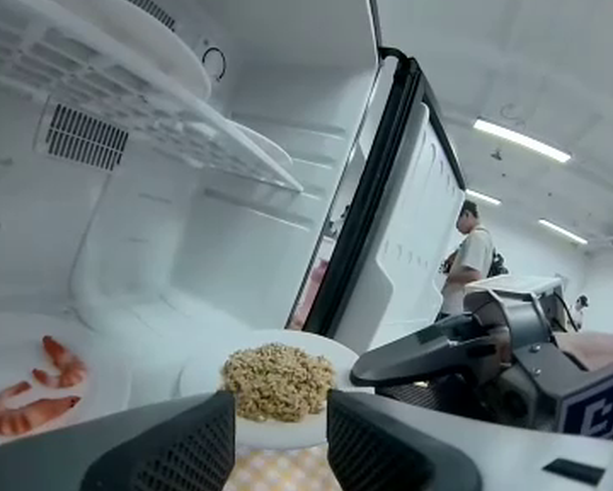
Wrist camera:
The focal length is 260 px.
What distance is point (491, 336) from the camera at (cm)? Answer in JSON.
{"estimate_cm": 16.0}

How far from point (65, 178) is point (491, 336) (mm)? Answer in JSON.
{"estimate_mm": 402}

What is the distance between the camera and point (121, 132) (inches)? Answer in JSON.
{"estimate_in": 9.4}

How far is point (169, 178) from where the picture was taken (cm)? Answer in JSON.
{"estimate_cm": 32.1}

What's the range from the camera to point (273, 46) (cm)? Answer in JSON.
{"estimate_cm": 30.7}

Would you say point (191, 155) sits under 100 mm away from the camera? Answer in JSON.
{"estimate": false}

